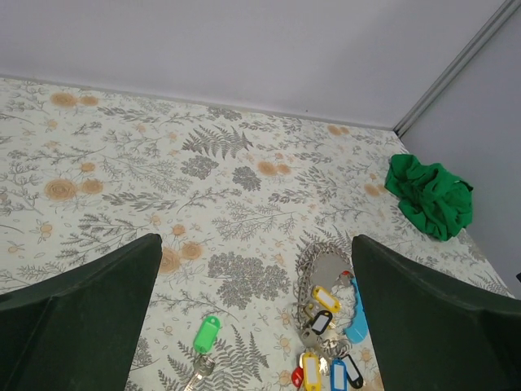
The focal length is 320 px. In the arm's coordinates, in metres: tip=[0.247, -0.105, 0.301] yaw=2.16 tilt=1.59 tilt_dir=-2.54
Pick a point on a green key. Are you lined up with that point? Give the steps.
Green key: at (207, 334)
Spot straight below the gripper: (165, 374)
Gap right in the picture ≈ 0.042 m
Gap up in the picture ≈ 0.048 m
Picture right, in the arm's axes = (cos(yaw), sin(yaw)) = (cos(2.16), sin(2.16)) = (-0.556, 0.831)
Picture up, in the arm's axes = (-sin(yaw), cos(yaw)) = (-0.831, -0.556)
Move = gap right × picture right + gap up × picture up = 0.042 × (-0.556, 0.831) + 0.048 × (-0.831, -0.556) = (-0.063, 0.008) m
Target = tip + move = (0.247, -0.105) + (-0.063, 0.008) = (0.184, -0.097) m
Distance to move = √((-0.063)² + 0.008²) = 0.064 m
Lined up (within 0.02 m)? 0.064 ≥ 0.02, so no
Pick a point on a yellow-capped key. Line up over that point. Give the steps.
Yellow-capped key: at (322, 296)
Spot straight below the gripper: (165, 374)
Gap right in the picture ≈ 0.217 m
Gap up in the picture ≈ 0.125 m
Picture right, in the arm's axes = (cos(yaw), sin(yaw)) = (cos(2.16), sin(2.16)) = (-0.556, 0.831)
Picture up, in the arm's axes = (-sin(yaw), cos(yaw)) = (-0.831, -0.556)
Move = gap right × picture right + gap up × picture up = 0.217 × (-0.556, 0.831) + 0.125 × (-0.831, -0.556) = (-0.225, 0.111) m
Target = tip + move = (0.247, -0.105) + (-0.225, 0.111) = (0.022, 0.006) m
Distance to move = √((-0.225)² + 0.111²) = 0.251 m
Lined up before the move (within 0.02 m)? 0.251 ≥ 0.02, so no
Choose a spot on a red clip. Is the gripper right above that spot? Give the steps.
Red clip: at (297, 376)
Spot straight below the gripper: (165, 374)
Gap right in the picture ≈ 0.166 m
Gap up in the picture ≈ 0.011 m
Picture right, in the arm's axes = (cos(yaw), sin(yaw)) = (cos(2.16), sin(2.16)) = (-0.556, 0.831)
Picture up, in the arm's axes = (-sin(yaw), cos(yaw)) = (-0.831, -0.556)
Move = gap right × picture right + gap up × picture up = 0.166 × (-0.556, 0.831) + 0.011 × (-0.831, -0.556) = (-0.101, 0.132) m
Target = tip + move = (0.247, -0.105) + (-0.101, 0.132) = (0.146, 0.027) m
Distance to move = √((-0.101)² + 0.132²) = 0.166 m
Lined up (within 0.02 m)? 0.166 ≥ 0.02, so no
